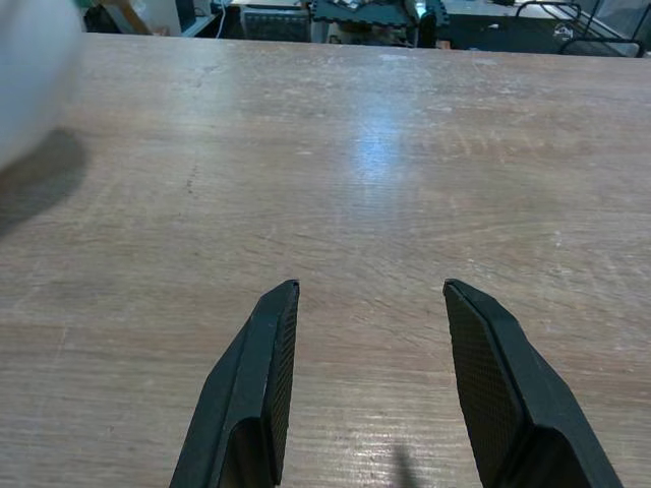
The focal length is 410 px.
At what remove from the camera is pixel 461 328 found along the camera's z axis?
97 mm

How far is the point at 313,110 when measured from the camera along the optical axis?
13.26 inches

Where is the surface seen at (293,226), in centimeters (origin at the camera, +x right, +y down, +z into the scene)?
(-1.7, -0.7, 22.4)

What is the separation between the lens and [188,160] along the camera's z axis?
0.893 ft

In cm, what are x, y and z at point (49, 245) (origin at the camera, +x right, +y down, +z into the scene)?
(-13.9, 0.3, 20.7)

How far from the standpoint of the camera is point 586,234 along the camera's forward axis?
225mm

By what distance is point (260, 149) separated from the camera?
11.22 inches

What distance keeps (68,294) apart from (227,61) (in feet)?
1.028

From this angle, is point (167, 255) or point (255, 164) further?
point (255, 164)

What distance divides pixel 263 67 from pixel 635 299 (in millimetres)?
359

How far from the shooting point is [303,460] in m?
0.133

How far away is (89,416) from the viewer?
0.142 m

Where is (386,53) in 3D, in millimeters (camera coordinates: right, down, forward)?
(66, -204, 451)

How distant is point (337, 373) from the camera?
156 mm

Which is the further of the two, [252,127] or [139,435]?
[252,127]

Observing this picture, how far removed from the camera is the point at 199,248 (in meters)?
0.208

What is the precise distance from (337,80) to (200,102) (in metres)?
0.128

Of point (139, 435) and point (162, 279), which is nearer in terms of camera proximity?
point (139, 435)

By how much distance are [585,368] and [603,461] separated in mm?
118

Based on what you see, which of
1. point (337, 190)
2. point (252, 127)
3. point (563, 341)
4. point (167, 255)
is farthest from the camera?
point (252, 127)

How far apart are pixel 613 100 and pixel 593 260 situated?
0.245 metres

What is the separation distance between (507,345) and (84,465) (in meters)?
0.133

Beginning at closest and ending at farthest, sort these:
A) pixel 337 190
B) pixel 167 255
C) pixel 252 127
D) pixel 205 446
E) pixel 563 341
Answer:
1. pixel 205 446
2. pixel 563 341
3. pixel 167 255
4. pixel 337 190
5. pixel 252 127
